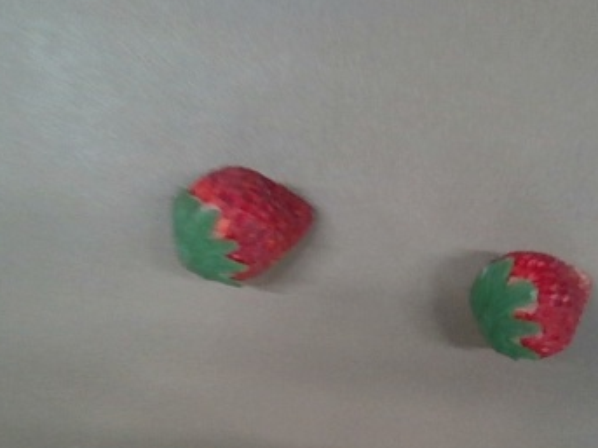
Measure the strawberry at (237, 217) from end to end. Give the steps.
Actual size ≈ 3.2 cm
Opposite edges: (187, 268), (274, 181)
Apparent size = √((274 - 187)² + (268 - 181)²) = 123 px
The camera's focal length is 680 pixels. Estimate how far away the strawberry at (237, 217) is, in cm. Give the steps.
Distance from the camera = focal length · actual size / apparent size = 680 · 3.2 / 123 = 17.7 cm
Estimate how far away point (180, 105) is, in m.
0.199
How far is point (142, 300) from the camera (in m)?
0.208
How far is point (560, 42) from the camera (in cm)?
19.3
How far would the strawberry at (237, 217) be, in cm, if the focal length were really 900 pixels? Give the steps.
Distance from the camera = focal length · actual size / apparent size = 900 · 3.2 / 123 = 23.4 cm
